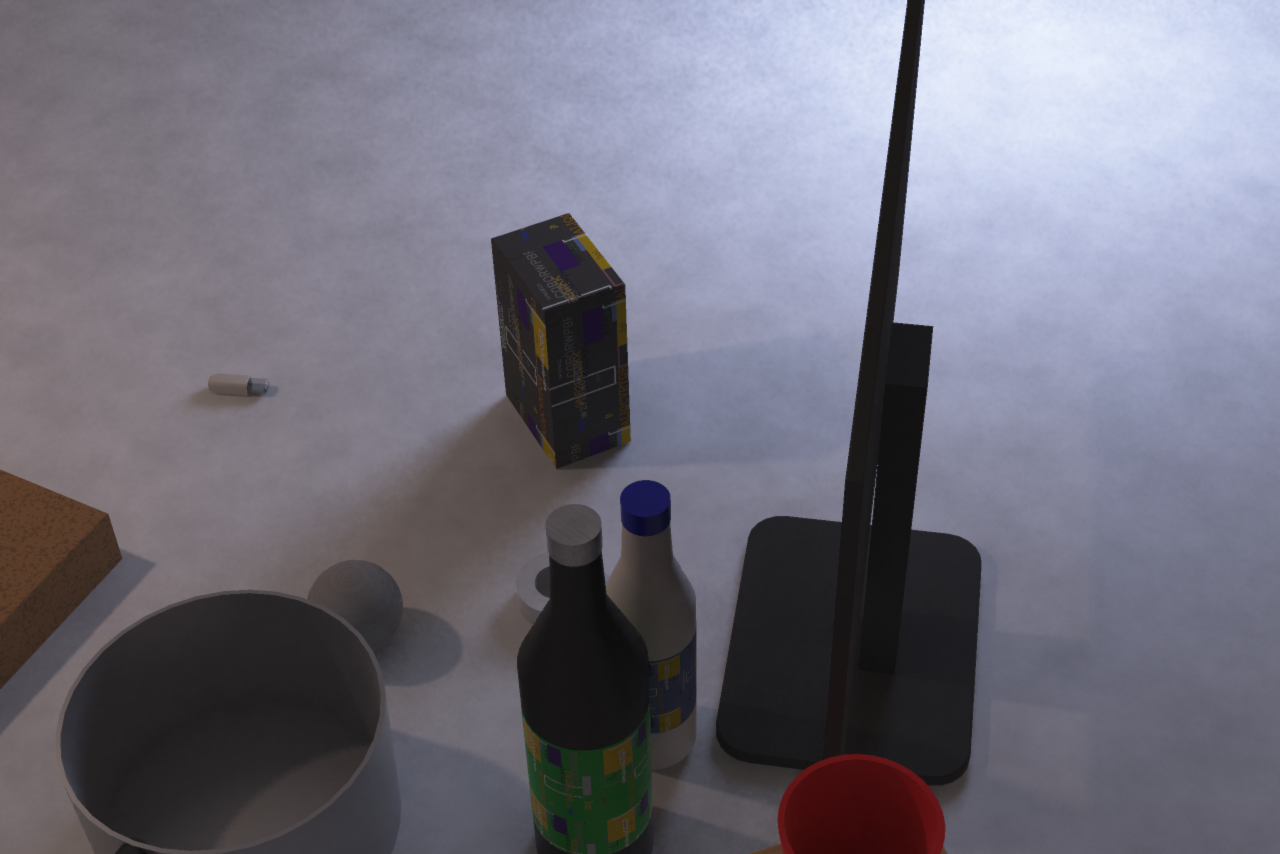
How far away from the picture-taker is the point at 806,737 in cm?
127.9

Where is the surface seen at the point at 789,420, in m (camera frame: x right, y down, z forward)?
(0.117, -0.005, 1.509)

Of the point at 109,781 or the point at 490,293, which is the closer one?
the point at 109,781

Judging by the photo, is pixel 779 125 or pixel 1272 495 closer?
pixel 1272 495

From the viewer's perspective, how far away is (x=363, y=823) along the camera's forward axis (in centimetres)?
117.0

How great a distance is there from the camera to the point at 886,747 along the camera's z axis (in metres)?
1.272

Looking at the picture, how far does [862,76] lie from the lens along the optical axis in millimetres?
1842

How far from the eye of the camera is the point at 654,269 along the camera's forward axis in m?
1.643

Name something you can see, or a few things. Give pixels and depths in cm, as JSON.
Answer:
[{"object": "ball", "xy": [361, 599], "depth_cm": 130.7}]

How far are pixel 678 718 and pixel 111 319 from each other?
0.657 meters

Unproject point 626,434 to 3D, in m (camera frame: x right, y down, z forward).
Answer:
(-0.010, 0.006, 1.487)

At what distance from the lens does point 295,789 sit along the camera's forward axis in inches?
49.83

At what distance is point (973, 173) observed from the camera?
1.729 metres

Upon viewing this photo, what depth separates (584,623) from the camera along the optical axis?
106.0 cm

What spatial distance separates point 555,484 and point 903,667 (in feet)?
1.017

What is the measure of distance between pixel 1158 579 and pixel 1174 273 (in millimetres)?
349

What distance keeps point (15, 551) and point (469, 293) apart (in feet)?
1.468

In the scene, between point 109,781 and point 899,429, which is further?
point 109,781
